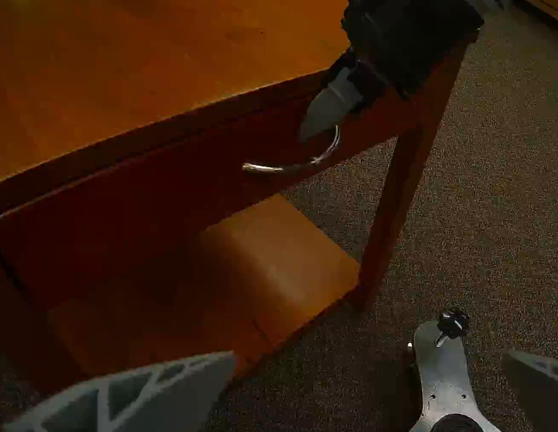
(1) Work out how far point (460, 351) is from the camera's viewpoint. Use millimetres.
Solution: 714 mm
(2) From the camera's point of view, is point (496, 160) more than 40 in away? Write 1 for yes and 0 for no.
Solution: 1
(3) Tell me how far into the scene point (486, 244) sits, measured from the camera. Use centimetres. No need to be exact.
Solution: 104 cm
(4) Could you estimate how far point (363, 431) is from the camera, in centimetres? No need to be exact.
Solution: 70 cm
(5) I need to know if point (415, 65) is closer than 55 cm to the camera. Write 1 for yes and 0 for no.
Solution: 1
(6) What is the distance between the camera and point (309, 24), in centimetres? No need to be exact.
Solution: 40 cm
